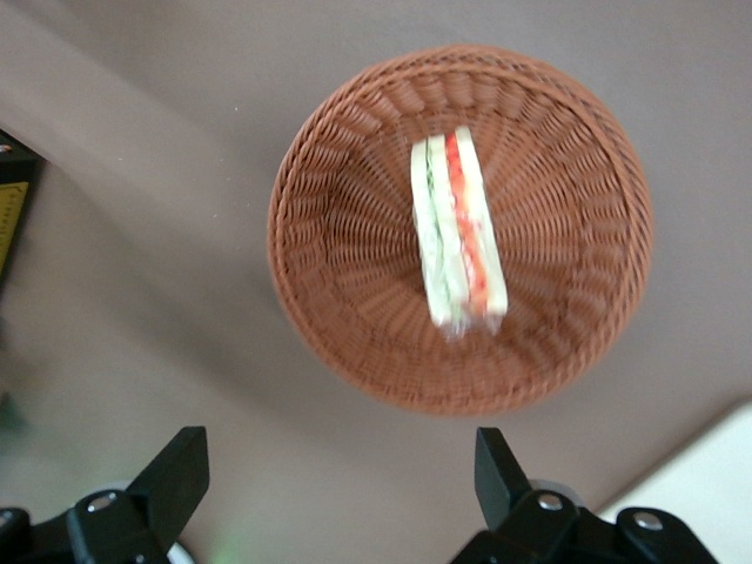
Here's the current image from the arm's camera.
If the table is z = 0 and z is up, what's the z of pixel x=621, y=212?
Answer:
4.8 centimeters.
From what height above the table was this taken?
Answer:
40.1 centimeters.
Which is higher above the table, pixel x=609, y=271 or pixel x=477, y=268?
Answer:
Pixel x=477, y=268.
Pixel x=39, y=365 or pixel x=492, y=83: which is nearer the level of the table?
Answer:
Pixel x=39, y=365.
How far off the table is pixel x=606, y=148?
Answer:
5.9 centimeters.
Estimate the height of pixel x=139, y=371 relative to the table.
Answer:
0.0 centimeters.
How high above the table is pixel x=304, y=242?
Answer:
3.2 centimeters.
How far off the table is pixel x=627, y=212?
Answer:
5.3 centimeters.
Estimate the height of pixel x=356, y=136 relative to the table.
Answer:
2.2 centimeters.
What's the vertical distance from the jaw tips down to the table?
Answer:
26.7 centimeters.
